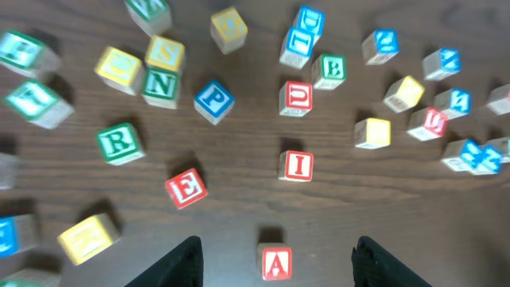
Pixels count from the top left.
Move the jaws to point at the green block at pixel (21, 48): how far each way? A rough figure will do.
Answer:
Move the gripper 0.22 metres to the left and 0.05 metres up.
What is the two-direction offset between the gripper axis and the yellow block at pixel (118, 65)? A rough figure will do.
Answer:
Aligning the claw with the yellow block at pixel (118, 65) in the gripper frame takes 0.15 metres to the left and 0.03 metres up.
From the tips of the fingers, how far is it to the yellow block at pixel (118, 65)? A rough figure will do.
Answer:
Looks like 0.25 metres.
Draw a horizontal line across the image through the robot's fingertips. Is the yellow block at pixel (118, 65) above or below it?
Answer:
In the image, the yellow block at pixel (118, 65) is above the robot's fingertips.
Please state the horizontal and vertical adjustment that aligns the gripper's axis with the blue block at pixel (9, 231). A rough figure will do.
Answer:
The in-plane displacement from the gripper axis to the blue block at pixel (9, 231) amounts to 0.22 metres to the left and 0.08 metres down.
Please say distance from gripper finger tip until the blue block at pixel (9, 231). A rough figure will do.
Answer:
The blue block at pixel (9, 231) is 0.25 metres away.
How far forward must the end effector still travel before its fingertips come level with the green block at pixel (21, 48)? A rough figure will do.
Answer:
Approx. 0.19 metres.
